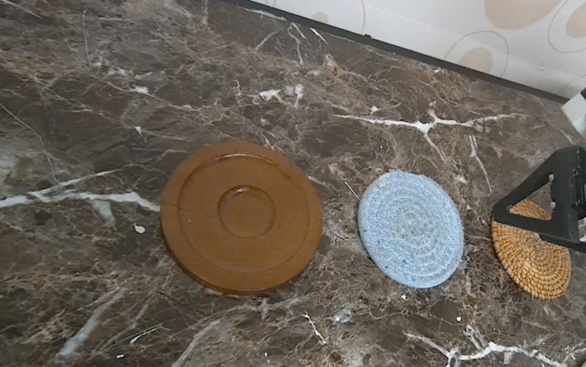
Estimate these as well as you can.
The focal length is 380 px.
- Taking 0.5 m as the threshold, is pixel (386, 294) beyond it from the camera? Yes or no?
- No
- Taking 0.15 m as the threshold, is pixel (463, 297) beyond it from the camera? Yes or no?
- Yes
- Taking 0.2 m as the threshold, is pixel (186, 346) beyond it from the camera? Yes or no?
- Yes
- Taking 0.4 m as the threshold, is pixel (183, 251) beyond it from the camera? Yes or no?
- No
